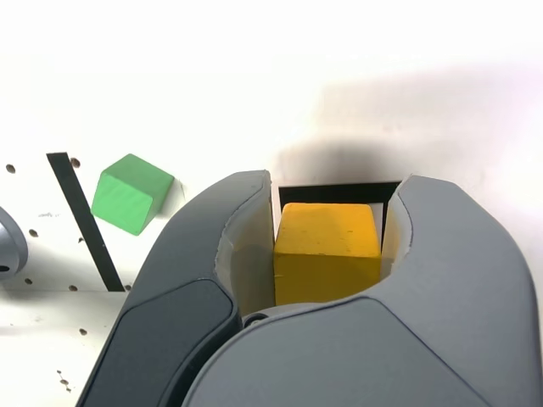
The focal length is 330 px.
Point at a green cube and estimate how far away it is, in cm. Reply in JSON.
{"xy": [132, 188], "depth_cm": 23.0}
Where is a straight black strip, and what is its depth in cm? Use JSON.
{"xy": [59, 160], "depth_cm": 27.5}
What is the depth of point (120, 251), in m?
0.312
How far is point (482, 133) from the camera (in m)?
0.220
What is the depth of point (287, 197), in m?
0.262
